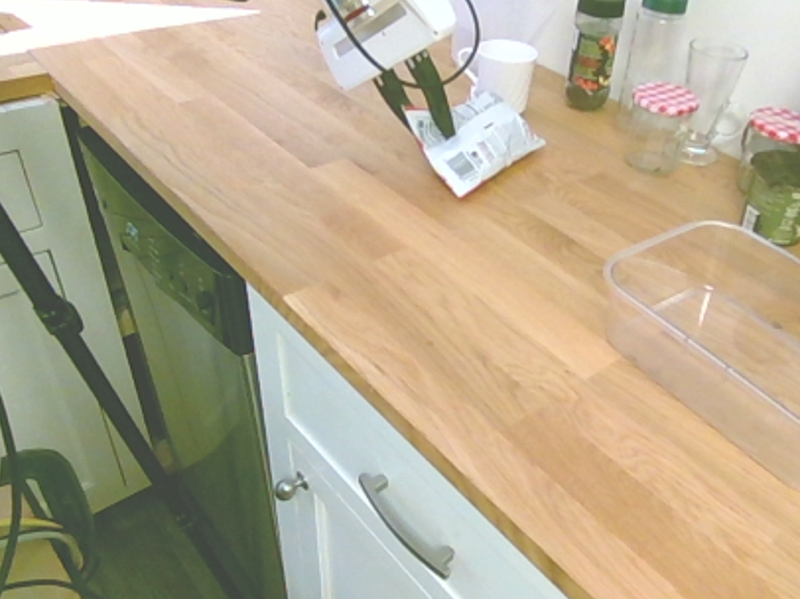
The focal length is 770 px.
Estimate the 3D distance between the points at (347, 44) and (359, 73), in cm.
3.5
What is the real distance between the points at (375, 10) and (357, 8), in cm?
2.7
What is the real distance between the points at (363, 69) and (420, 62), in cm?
8.9
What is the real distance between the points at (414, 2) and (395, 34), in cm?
5.7
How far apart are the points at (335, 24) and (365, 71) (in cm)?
6.0
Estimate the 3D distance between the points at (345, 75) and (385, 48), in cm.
8.9
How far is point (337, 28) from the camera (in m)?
0.883
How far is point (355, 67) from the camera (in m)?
0.905
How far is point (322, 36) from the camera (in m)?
0.907
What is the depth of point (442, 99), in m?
0.874
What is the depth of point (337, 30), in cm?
88.6
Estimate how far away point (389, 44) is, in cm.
84.9
